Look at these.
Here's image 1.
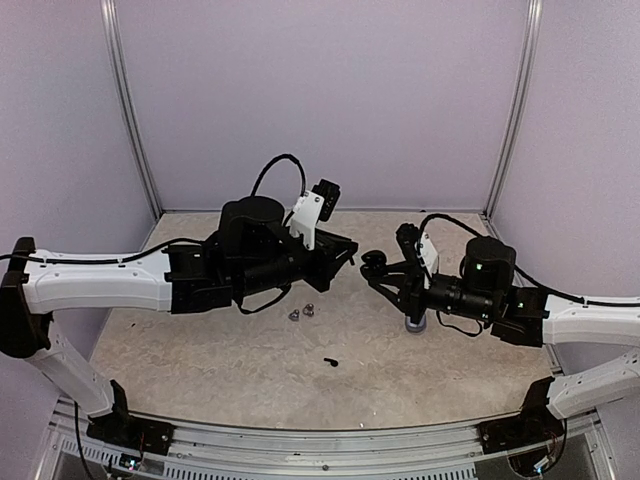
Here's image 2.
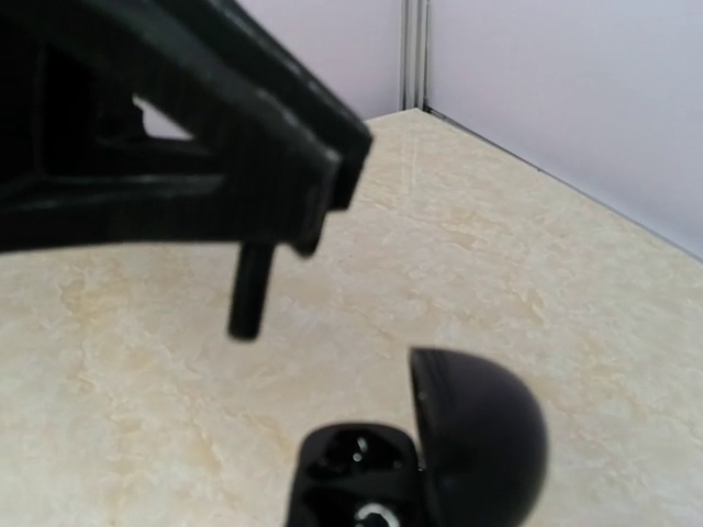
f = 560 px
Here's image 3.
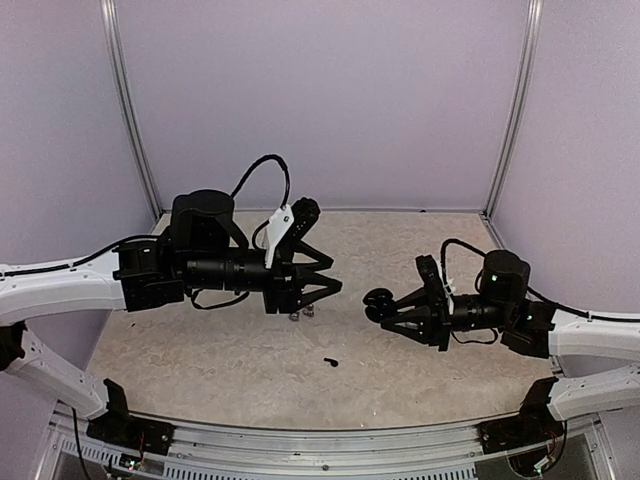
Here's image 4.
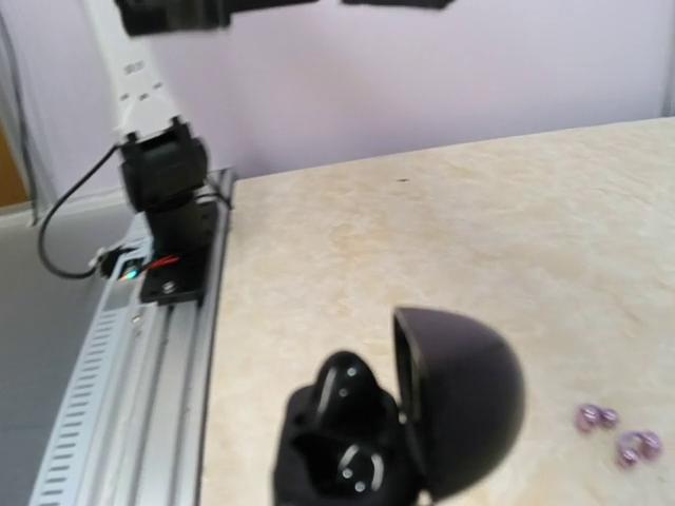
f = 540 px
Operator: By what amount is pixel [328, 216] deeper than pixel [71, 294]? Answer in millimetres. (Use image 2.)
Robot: About 102 millimetres further away.
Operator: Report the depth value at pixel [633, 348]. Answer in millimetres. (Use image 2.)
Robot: About 445 millimetres.
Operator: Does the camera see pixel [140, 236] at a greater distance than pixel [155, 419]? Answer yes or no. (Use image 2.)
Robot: No
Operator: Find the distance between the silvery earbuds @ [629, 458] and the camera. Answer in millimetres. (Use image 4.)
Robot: Close to 313 millimetres.
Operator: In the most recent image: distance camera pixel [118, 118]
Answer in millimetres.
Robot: Approximately 479 millimetres.
